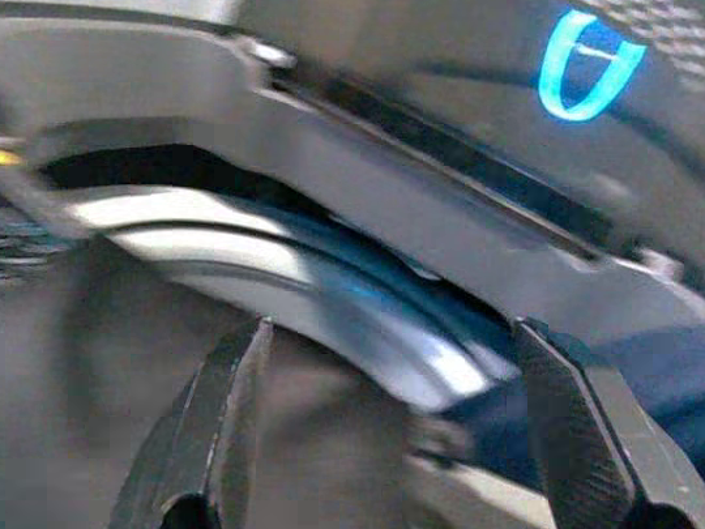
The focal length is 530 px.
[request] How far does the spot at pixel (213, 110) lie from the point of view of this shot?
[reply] Approximately 41.8 centimetres.
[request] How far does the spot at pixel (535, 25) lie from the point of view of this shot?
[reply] Approximately 36.0 centimetres.
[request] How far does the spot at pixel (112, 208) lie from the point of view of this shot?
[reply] Approximately 39.2 centimetres.
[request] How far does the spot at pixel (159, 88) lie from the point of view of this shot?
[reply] Approximately 39.9 centimetres.
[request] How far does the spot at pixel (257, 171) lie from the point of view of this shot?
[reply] Approximately 42.8 centimetres.
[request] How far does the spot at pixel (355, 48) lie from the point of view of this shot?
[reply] Approximately 40.5 centimetres.
